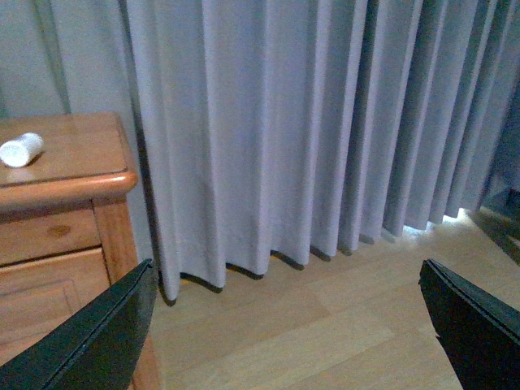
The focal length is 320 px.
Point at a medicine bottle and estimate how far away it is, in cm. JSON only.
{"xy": [22, 149], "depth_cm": 37.3}
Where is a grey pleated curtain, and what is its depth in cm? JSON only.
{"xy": [283, 131], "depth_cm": 86.5}
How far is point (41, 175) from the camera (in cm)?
35.7
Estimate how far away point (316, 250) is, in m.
1.133
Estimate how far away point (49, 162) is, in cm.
39.4
